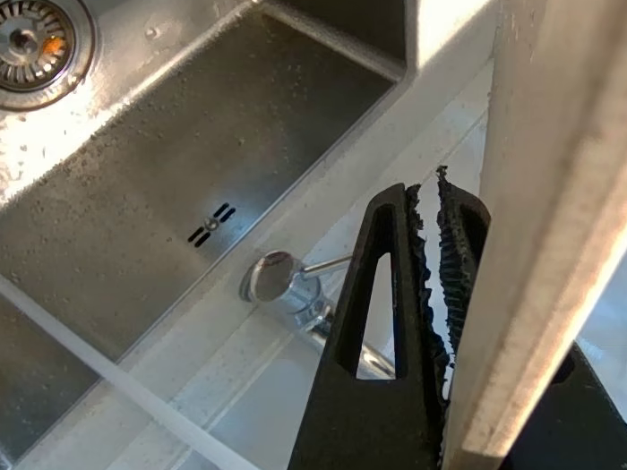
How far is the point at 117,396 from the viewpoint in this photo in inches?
19.17

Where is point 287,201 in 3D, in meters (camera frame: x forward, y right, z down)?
(0.536, -0.024, -0.031)

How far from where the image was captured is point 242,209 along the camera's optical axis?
1.768 ft

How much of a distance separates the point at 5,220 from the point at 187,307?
19.6 centimetres

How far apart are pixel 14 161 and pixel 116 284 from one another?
5.93 inches

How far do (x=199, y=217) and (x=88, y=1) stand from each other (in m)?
0.21

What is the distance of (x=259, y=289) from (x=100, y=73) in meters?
0.26

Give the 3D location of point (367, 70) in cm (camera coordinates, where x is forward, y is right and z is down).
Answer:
(59.8, 5.7, -17.3)

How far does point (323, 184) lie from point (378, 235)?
433mm

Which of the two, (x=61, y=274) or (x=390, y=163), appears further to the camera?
(x=390, y=163)

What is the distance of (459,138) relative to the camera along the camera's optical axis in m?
0.67

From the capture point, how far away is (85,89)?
0.56 metres

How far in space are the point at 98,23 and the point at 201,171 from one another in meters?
0.16

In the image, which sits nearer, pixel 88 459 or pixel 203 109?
pixel 88 459

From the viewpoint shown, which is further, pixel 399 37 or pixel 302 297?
pixel 399 37

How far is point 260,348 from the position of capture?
56.8cm

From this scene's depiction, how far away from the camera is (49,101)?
21.38 inches

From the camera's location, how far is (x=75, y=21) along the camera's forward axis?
518 mm

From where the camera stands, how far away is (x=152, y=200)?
1.812 feet

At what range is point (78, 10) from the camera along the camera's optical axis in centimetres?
51.5

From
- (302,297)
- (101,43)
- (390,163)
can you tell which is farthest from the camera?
(390,163)

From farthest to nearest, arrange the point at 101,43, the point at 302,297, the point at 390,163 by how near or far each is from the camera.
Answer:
the point at 390,163
the point at 101,43
the point at 302,297

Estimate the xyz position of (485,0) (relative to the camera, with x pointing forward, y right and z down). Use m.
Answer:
(0.602, 0.186, -0.254)
